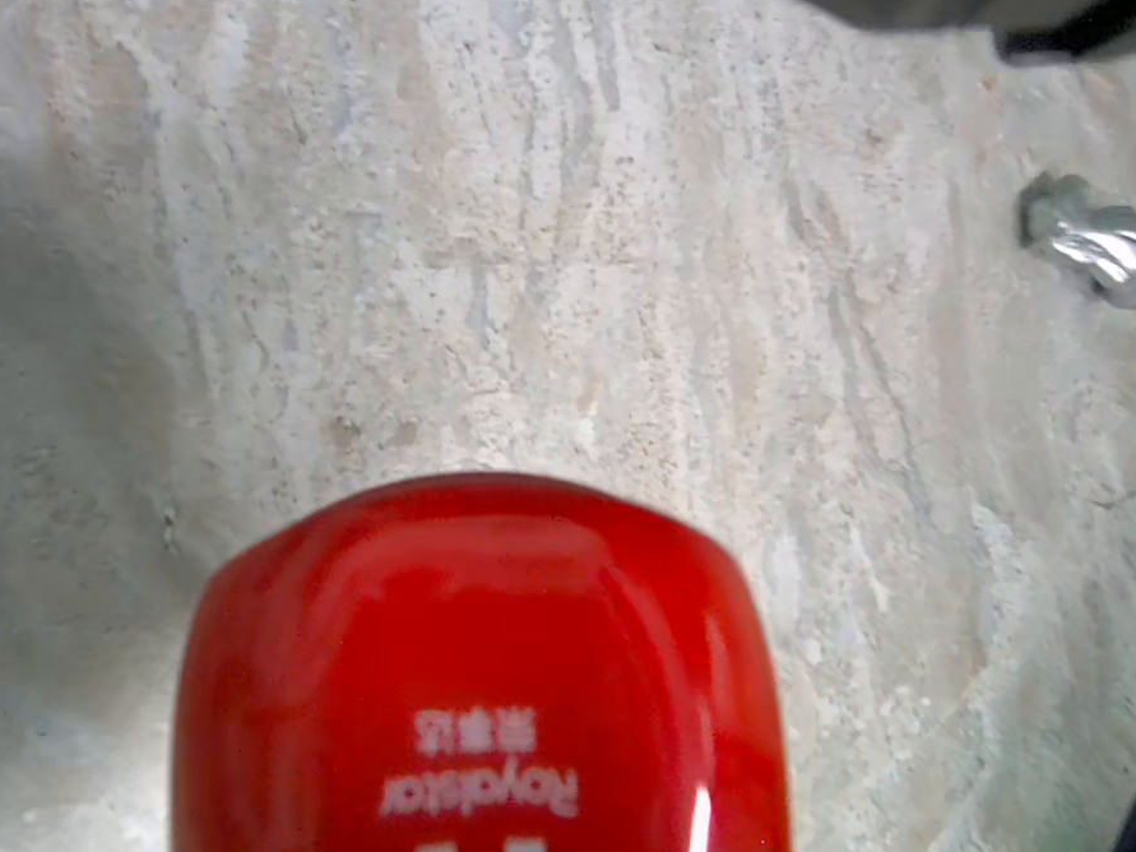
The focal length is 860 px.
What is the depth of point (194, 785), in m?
0.069
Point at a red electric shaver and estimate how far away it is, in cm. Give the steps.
Position in the image: (481, 815)
Endpoints: (171, 813), (789, 813)
Size in pixels = 789 - 171 = 618 px
Actual size: about 5.1 cm
Distance from the camera = focal length * actual size / size in pixels = 860 * 5.1 / 618 = 7.1 cm
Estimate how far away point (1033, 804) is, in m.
0.259
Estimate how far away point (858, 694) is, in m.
0.233
